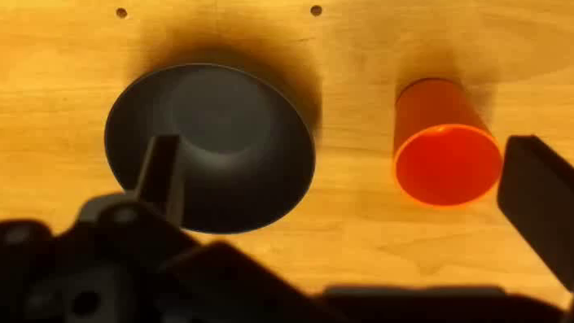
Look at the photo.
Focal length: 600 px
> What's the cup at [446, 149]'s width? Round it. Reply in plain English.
The breadth of the cup at [446, 149] is about 8 cm.
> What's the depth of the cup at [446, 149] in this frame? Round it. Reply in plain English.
Measured from the camera, the cup at [446, 149] is 48 cm away.
